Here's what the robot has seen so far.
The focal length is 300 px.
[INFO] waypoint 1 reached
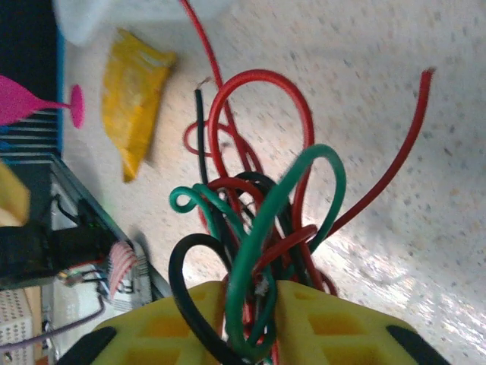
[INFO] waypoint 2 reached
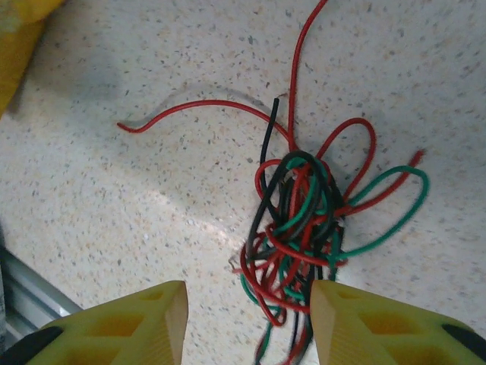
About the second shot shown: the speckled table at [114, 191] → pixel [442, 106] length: 8.8 inches
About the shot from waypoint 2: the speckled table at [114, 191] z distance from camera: 9.0 inches
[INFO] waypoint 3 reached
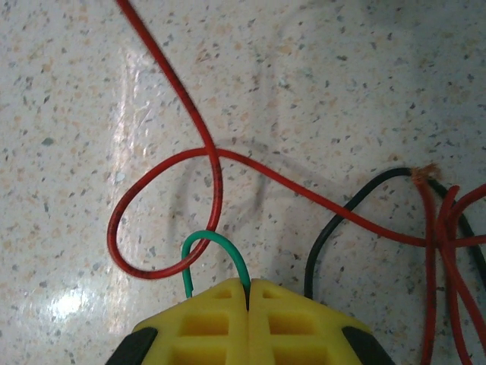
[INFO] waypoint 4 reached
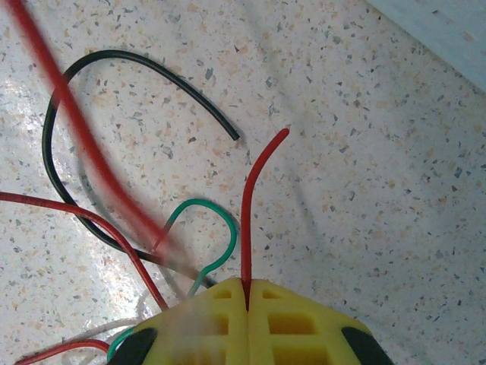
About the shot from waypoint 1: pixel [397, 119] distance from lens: 6.0 inches
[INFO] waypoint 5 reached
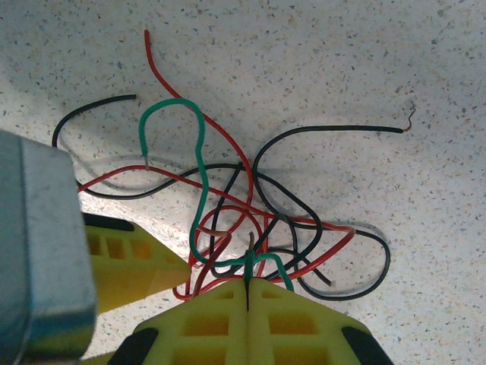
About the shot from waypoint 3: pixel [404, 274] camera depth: 4.8 inches
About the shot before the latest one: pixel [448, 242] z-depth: 5.6 inches
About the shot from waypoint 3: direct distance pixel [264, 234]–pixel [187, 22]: 3.8 inches
